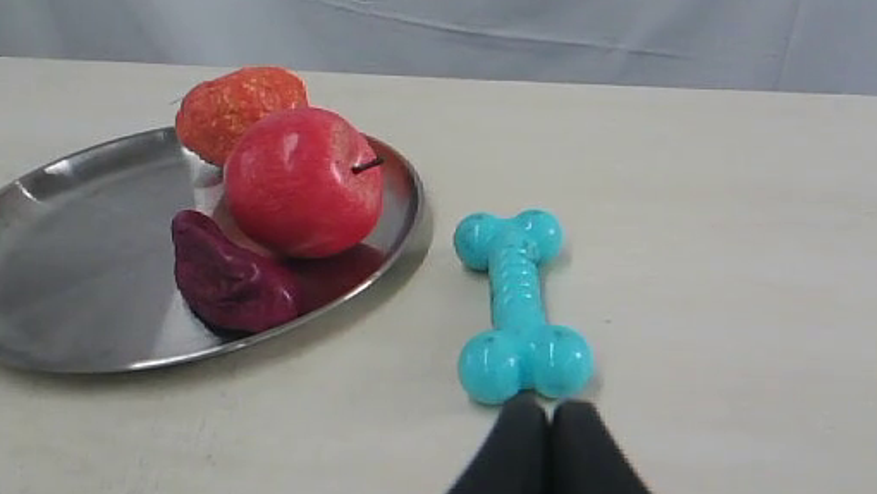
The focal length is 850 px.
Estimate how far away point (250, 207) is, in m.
0.43
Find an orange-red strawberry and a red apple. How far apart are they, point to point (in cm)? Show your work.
Orange-red strawberry: at (219, 111), depth ≈ 51.8 cm
Red apple: at (303, 172), depth ≈ 43.3 cm
Gap in the image plane ≈ 8.6 cm
Depth gap = 51.8 - 43.3 = 8.5 cm
Distance = √(gap in the image plane² + depth gap²) = √(8.6² + 8.5²) = 12.1 cm
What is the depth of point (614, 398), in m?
0.38
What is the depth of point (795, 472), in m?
0.34
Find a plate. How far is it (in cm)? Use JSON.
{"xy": [78, 284], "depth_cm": 45.9}
